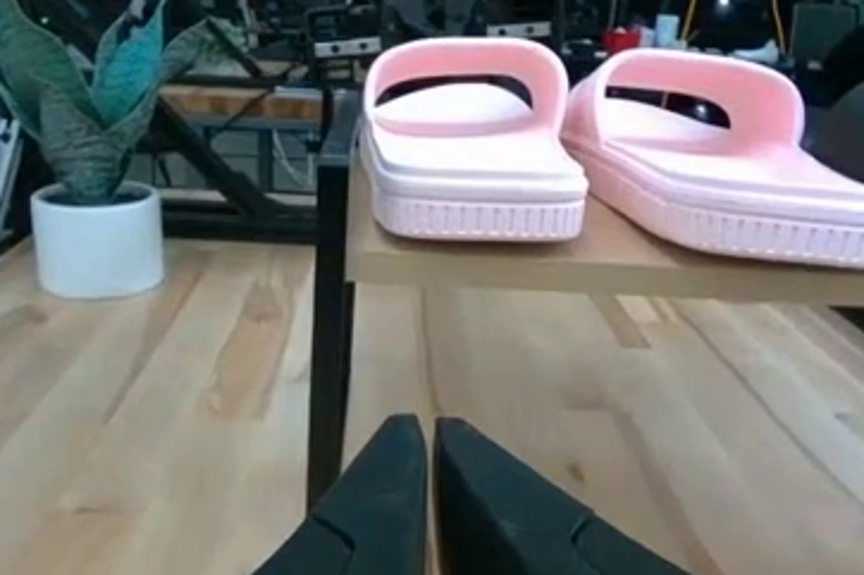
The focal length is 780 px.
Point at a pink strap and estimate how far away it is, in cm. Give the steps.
Position in the image: (457, 56)
Edges: (366, 87), (566, 87)
Size in the image = 566 - 366 = 200 px
Physical size: about 9.4 cm
Distance from the camera = focal length * physical size / size in the image = 780 * 9.4 / 200 = 36.7 cm
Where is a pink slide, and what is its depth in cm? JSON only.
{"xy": [717, 187], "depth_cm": 26.0}
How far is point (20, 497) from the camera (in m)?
0.378
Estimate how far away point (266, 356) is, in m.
0.532
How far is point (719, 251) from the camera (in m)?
0.261
